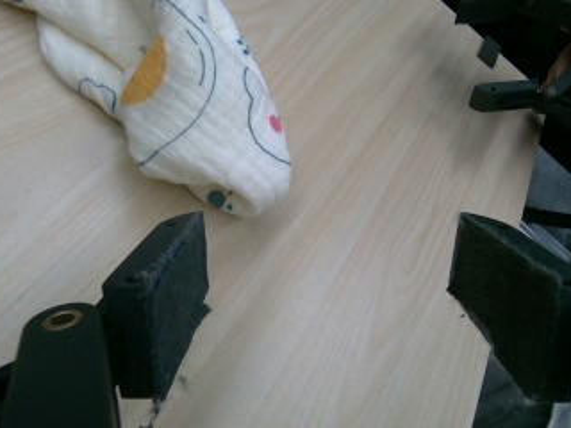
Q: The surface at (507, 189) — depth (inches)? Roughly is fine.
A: 12 inches.
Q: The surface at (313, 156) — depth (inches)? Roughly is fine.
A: 9 inches.
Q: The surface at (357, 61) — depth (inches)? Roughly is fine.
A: 12 inches.
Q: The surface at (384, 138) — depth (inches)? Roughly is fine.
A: 11 inches.
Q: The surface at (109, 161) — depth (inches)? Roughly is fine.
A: 7 inches.
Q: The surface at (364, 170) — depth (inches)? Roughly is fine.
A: 10 inches.
